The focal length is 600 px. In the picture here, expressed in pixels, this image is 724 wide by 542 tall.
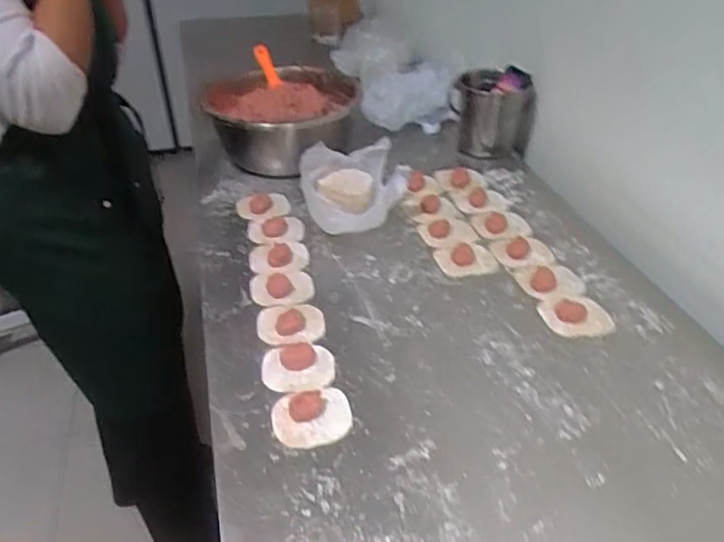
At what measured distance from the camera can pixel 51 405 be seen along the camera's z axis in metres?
1.83

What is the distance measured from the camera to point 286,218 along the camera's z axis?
0.94 metres

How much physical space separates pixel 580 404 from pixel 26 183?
77.2 centimetres

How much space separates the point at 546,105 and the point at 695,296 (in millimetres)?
620

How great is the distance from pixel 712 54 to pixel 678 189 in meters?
0.28

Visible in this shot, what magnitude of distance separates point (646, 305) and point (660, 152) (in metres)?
0.53

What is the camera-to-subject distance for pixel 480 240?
2.883ft

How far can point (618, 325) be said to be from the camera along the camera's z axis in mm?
748

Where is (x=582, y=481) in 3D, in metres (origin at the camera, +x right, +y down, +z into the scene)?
(0.212, 0.203, 0.576)

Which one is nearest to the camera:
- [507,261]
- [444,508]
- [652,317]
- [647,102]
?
[444,508]

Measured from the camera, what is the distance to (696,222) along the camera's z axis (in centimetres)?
125.1

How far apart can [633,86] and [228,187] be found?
0.74m

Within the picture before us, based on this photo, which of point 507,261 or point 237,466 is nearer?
point 237,466

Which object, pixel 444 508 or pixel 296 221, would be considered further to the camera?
pixel 296 221

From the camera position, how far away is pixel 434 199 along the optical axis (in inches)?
38.28

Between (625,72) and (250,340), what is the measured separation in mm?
800

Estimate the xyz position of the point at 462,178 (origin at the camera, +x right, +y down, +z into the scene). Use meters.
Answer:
(0.172, -0.158, 1.021)

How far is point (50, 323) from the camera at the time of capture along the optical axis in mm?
959

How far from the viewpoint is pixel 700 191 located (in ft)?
3.97

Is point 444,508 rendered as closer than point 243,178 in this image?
Yes

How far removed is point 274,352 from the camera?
0.72 meters

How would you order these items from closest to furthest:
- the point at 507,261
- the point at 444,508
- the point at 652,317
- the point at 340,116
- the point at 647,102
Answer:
the point at 444,508 → the point at 652,317 → the point at 507,261 → the point at 340,116 → the point at 647,102

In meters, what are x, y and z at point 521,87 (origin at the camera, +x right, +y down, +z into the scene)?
(0.269, -0.309, 1.008)
